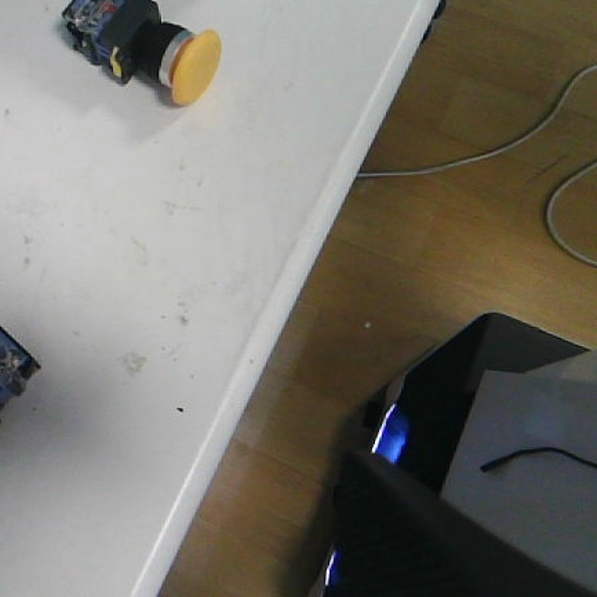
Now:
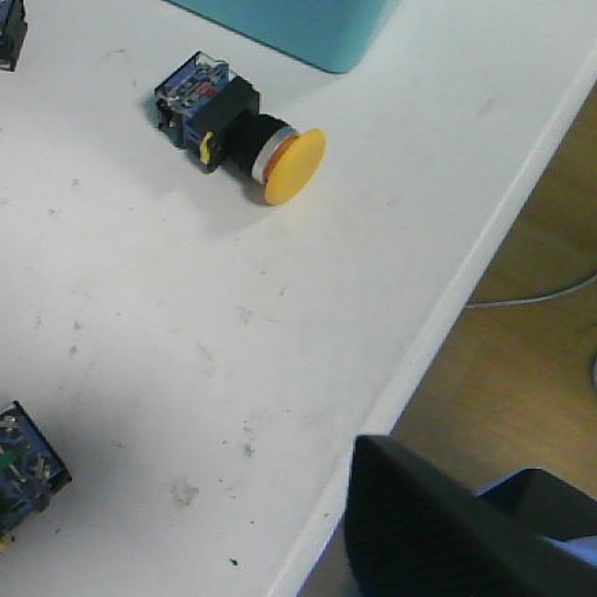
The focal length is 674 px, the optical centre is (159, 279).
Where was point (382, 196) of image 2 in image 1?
[279, 84]
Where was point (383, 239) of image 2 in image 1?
[283, 123]
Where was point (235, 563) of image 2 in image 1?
[181, 410]
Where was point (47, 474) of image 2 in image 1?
[15, 363]
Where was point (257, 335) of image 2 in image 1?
[181, 224]
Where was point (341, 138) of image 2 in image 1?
[238, 35]
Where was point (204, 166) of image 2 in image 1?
[118, 78]
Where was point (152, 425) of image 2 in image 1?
[102, 312]
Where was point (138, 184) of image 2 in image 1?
[62, 105]
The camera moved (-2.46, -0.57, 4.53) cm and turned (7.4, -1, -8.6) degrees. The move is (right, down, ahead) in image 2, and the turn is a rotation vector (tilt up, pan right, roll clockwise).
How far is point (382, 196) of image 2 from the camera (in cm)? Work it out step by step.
Same point in image 1: (279, 84)
Lens distortion: small
Corrected for the turn = (279, 84) rotated by (-7.4, 1, 8.6) degrees = (309, 195)
Shift in x = 309 - 382 = -73 px
Pixels from centre = 309 - 159 = 150 px
Depth = (focal length * move right - pixels from centre * move ahead) / shift = (674 * (-2.46) - 150 * 4.53) / (-73) = (-1658.04 - 679.5) / (-73) = -2337.54 / (-73) = 32.0 cm
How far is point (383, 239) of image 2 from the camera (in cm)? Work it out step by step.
Same point in image 1: (283, 123)
Lens distortion: small
Corrected for the turn = (283, 123) rotated by (-7.4, 1, 8.6) degrees = (308, 232)
Shift in x = 308 - 383 = -75 px
Pixels from centre = 308 - 159 = 149 px
Depth = (focal length * move right - pixels from centre * move ahead) / shift = (674 * (-2.46) - 149 * 4.53) / (-75) = (-1658.04 - 674.97) / (-75) = -2333.01 / (-75) = 31.1 cm
